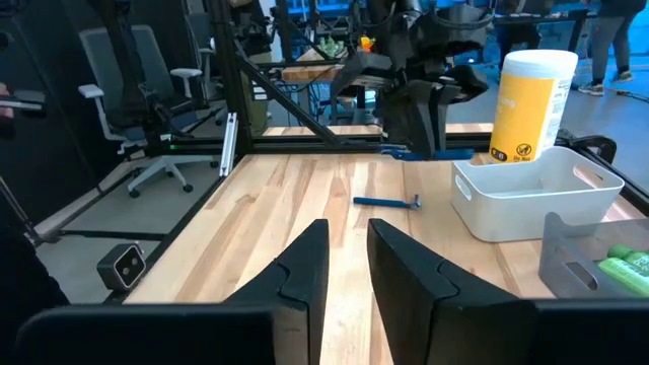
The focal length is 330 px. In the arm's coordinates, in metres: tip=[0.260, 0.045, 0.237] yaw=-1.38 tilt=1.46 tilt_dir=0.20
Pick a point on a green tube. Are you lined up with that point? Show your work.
Green tube: at (621, 270)
Where the gripper would land if lowered vertically: below the picture
Gap right in the picture ≈ 0.301 m
Gap up in the picture ≈ 0.192 m
Picture right, in the arm's axes = (cos(yaw), sin(yaw)) = (cos(-1.38), sin(-1.38)) = (0.190, -0.982)
Picture up, in the arm's axes = (-sin(yaw), cos(yaw)) = (0.982, 0.190)
Move = gap right × picture right + gap up × picture up = 0.301 × (0.190, -0.982) + 0.192 × (0.982, 0.190) = (0.246, -0.259) m
Goal = tip + move = (0.260, 0.045) + (0.246, -0.259) = (0.506, -0.214) m
Distance to move = √(0.246² + (-0.259)²) = 0.357 m
Lined up (within 0.02 m)? 0.357 ≥ 0.02, so no
